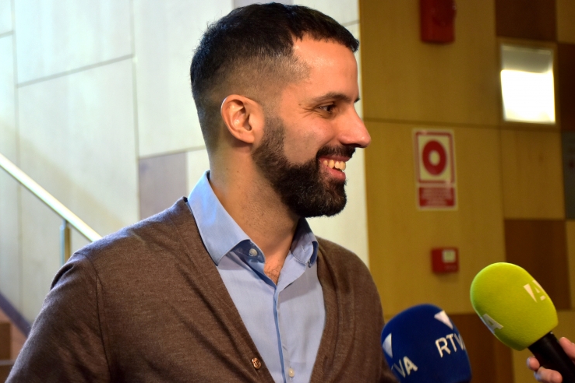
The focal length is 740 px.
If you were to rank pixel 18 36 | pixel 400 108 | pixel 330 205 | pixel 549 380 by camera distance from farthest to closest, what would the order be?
1. pixel 18 36
2. pixel 400 108
3. pixel 330 205
4. pixel 549 380

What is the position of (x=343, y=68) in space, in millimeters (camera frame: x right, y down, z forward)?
(132, -290, 1755)

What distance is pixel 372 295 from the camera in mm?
1928

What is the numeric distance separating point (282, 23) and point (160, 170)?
8.03 ft

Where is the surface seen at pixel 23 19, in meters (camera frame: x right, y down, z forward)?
(-1.77, -1.15, 4.99)

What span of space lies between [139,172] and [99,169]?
0.36m

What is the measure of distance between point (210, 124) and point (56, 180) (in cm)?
311

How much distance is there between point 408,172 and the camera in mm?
3229

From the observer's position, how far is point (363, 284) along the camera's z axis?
6.32 feet

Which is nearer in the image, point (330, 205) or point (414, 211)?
point (330, 205)

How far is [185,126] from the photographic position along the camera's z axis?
157 inches

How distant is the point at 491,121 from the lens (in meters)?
3.44

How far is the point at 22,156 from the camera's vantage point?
16.2ft

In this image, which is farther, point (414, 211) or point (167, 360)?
point (414, 211)

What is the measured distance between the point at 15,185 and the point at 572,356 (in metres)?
3.12

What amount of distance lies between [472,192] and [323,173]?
70.9 inches

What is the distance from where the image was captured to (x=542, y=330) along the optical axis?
4.77 ft

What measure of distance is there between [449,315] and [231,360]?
1.92 m

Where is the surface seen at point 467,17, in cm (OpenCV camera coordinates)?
(82, -80, 340)

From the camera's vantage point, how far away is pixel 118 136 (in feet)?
14.3

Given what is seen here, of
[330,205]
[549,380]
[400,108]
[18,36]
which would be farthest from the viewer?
[18,36]

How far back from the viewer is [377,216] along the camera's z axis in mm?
3143

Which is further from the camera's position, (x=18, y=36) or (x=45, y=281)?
(x=18, y=36)
